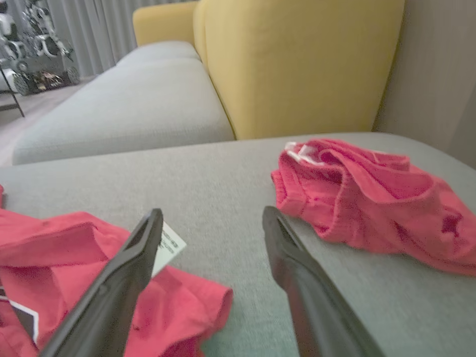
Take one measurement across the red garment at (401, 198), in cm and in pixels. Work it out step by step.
Actual span ≈ 7.3 cm
Endpoints: (388, 253), (411, 163)
Apparent span = √((411 - 388)² + (253 - 163)²) = 93 px
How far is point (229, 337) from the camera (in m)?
0.162
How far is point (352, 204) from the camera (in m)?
0.197
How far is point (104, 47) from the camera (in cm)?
320.3
